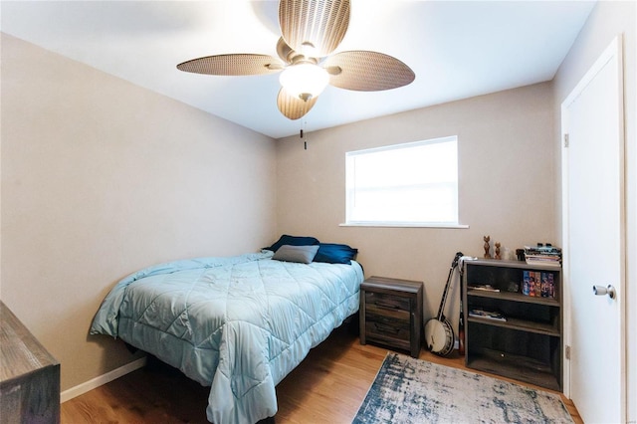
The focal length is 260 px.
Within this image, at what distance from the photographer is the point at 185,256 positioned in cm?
260

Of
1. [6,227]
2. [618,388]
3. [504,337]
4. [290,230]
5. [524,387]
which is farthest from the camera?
[290,230]

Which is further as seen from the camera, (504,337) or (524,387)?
(504,337)

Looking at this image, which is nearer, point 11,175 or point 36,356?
point 36,356

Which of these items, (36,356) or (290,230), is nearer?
(36,356)

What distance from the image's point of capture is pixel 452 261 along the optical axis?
2.58m

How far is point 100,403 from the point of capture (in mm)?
1815

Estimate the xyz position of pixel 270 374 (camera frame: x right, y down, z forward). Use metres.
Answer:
(-0.25, 0.84, 1.37)

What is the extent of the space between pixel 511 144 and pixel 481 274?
1.19 meters

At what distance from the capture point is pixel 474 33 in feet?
5.47

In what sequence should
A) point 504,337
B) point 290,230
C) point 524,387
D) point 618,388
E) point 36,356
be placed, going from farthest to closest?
point 290,230
point 504,337
point 524,387
point 618,388
point 36,356

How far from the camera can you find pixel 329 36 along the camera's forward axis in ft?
3.94

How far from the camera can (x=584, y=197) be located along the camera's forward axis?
161 cm

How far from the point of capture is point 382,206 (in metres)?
3.11

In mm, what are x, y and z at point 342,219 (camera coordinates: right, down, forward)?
(299, 92, 3242)

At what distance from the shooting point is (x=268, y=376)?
4.43 ft

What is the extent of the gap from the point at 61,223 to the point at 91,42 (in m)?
1.24

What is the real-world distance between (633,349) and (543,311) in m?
1.22

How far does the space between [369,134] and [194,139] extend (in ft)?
6.28

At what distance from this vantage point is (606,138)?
1.36m

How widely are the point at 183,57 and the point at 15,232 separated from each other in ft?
5.16

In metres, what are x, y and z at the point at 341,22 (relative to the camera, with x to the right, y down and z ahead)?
(0.10, -0.82, 1.14)

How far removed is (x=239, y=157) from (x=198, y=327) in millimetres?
2223
